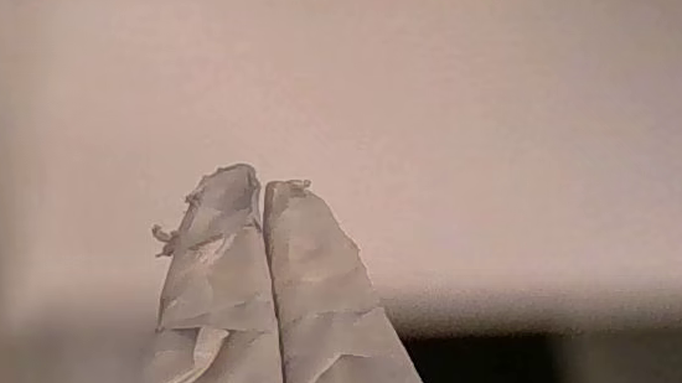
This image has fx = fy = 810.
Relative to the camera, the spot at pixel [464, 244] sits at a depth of 48.3 cm.
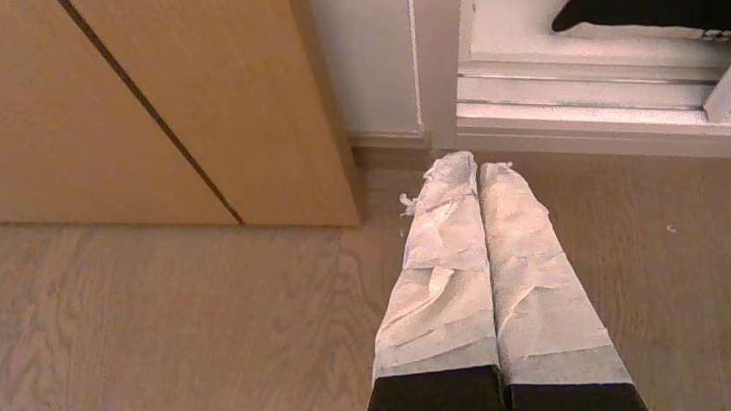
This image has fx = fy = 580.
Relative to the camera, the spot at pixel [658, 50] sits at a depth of 73.8 cm.
